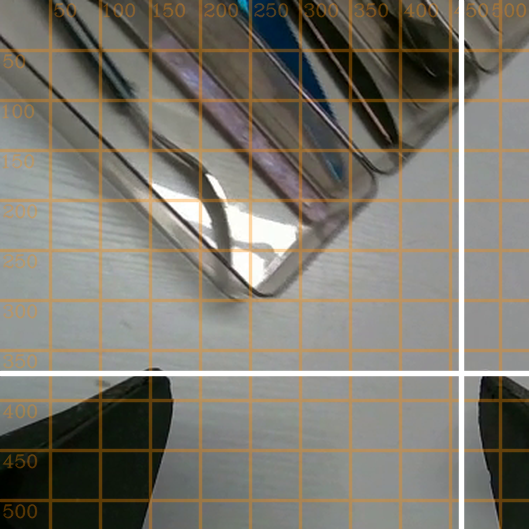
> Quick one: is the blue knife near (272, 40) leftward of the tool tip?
Yes.
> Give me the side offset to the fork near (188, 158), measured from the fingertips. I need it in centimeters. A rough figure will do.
7 cm to the left.
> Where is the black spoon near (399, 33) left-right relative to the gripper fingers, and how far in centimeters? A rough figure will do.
4 cm to the right.
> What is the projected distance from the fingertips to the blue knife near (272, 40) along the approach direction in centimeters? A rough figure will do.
Roughly 21 cm.
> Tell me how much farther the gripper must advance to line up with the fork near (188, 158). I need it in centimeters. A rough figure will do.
Roughly 15 cm.
